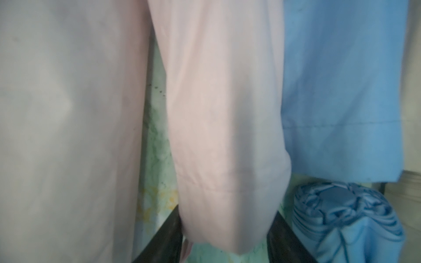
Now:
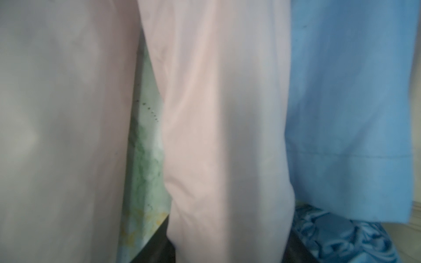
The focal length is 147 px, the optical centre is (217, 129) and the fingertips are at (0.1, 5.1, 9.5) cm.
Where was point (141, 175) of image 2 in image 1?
[155, 155]
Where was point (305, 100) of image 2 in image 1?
[302, 80]
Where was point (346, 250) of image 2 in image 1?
[349, 215]
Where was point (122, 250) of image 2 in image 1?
[138, 225]
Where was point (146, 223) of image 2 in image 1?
[160, 200]
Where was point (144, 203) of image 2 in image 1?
[158, 180]
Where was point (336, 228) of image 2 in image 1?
[339, 198]
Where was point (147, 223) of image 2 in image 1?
[161, 200]
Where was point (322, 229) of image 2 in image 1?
[326, 200]
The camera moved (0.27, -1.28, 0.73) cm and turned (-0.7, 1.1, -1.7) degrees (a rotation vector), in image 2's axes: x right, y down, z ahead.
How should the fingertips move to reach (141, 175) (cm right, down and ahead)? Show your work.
In image 1: (155, 155)
Lens distortion: small
Corrected for the turn = (155, 155) rotated by (0.7, -1.1, 1.7) degrees = (151, 151)
Parallax in y = 151 − 175 = -24 px
Pixels from centre = 151 − 129 = 22 px
Depth = (focal length × move down − pixels from centre × move ahead) ÷ parallax = (147 × (-1.28) − 22 × 0.73) ÷ (-24) = (-188.16 − 16.06) ÷ (-24) = -204.22 ÷ (-24) = 8.5 cm
Right of the camera ≈ -4.4 cm
Down from the camera ≈ 2.5 cm
Offset = (right, down, depth) − fingertips = (-4.4, 2.5, 8.5) − (0.1, 5.1, 9.5) = (-4.5, -2.6, -1.0) cm
Between the fingers? no
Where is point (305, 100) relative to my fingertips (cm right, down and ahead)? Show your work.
In image 1: (302, 80)
Lens distortion: small, but non-square pixels can throw off triangulation
Depth by eye ≈ 7.9 cm
Right of the camera ≈ 4.7 cm
Down from the camera ≈ -1.4 cm
Offset = (right, down, depth) − fingertips = (4.7, -1.4, 7.9) − (0.1, 5.1, 9.5) = (4.6, -6.5, -1.6) cm
Between the fingers? no
